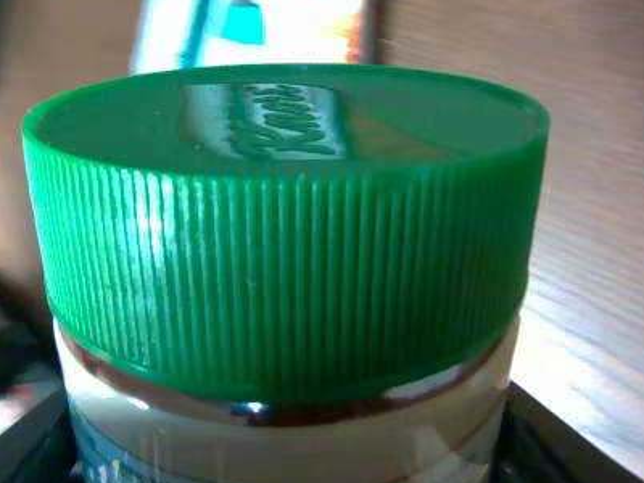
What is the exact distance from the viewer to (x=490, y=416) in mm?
73

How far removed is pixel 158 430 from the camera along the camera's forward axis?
6.1 centimetres

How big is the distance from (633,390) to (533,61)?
152 mm

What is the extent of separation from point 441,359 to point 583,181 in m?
0.208

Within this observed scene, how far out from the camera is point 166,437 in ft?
0.199

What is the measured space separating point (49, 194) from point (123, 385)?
2.4 centimetres

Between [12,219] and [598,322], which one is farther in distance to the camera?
[12,219]

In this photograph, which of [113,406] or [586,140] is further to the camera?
[586,140]

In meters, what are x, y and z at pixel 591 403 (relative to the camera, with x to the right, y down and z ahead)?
(0.121, 0.073, 0.249)

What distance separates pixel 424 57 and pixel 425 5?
2.6cm

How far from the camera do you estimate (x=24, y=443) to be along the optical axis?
0.065 meters

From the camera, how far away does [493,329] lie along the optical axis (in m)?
0.068

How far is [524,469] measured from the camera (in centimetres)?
6.9

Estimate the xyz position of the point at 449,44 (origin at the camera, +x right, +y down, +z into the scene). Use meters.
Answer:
(0.064, -0.099, 0.264)

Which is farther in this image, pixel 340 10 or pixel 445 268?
pixel 340 10

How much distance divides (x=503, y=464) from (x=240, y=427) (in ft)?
0.111

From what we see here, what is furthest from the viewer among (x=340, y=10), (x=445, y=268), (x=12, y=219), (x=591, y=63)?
(x=12, y=219)

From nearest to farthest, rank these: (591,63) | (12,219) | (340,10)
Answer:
(591,63)
(340,10)
(12,219)

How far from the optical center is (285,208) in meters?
0.050

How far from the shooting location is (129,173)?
0.051 m

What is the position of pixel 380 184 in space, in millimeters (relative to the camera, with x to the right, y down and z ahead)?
(6, -6, 51)

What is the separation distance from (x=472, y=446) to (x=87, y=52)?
0.444 metres

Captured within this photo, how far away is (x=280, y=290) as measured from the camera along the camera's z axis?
0.053 metres
